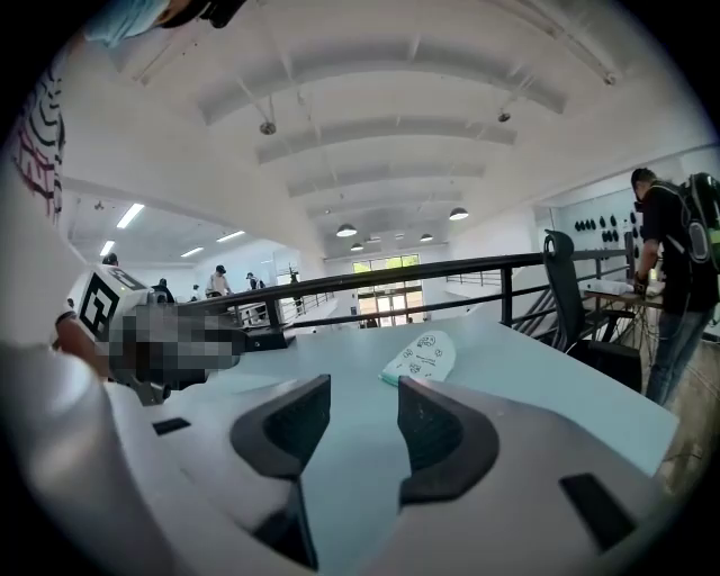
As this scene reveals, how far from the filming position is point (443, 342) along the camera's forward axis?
1.279 feet

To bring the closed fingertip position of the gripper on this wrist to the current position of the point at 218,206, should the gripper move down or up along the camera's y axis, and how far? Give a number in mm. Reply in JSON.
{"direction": "up", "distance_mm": 1544}

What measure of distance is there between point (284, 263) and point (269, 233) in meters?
1.457

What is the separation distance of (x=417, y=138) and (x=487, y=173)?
99.02 inches

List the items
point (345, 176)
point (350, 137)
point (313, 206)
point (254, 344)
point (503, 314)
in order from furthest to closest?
point (313, 206) → point (345, 176) → point (350, 137) → point (503, 314) → point (254, 344)

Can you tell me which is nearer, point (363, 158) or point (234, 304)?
point (234, 304)

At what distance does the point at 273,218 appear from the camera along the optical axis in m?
3.898

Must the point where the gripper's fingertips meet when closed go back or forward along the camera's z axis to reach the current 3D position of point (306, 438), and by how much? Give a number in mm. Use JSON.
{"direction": "back", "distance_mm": 39}

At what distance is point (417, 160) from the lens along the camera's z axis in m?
3.595

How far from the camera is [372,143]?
299.3 centimetres

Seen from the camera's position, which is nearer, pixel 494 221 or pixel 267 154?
pixel 267 154

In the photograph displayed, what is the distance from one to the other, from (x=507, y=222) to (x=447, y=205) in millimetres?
2328

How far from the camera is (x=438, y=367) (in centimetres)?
34.4

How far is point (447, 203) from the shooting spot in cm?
519.9

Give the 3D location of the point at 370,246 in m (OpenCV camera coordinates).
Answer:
(0.361, -1.785, 6.742)

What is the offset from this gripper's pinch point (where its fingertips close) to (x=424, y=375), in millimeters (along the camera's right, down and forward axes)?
(142, 128, 224)

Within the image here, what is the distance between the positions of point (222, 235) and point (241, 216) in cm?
222.2

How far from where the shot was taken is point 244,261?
4957 mm

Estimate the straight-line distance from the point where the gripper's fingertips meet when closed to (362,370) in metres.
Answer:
0.369

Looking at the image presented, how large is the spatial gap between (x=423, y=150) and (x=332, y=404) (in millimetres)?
4879

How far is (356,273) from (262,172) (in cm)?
412.8

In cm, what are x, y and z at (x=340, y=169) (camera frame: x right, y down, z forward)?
(-54.0, -306.6, 372.3)

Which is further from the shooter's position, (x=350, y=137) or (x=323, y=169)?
(x=323, y=169)

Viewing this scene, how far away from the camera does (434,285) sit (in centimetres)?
705.1

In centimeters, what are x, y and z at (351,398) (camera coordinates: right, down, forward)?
(-2.2, 23.0, 32.6)

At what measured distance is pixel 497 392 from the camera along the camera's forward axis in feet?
0.818

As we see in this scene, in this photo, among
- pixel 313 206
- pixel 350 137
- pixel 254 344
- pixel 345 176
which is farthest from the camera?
pixel 313 206
